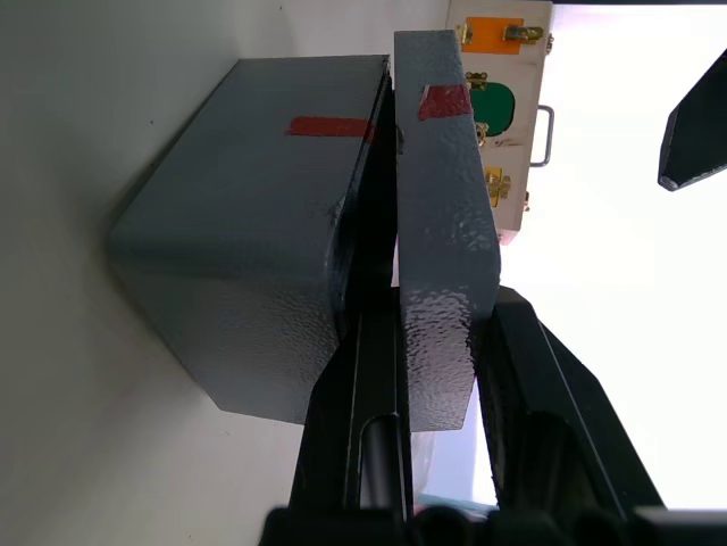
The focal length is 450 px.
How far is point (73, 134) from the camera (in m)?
0.075
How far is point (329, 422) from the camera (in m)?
0.063
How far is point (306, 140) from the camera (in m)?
0.094
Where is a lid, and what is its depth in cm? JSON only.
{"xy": [445, 216], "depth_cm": 7.4}
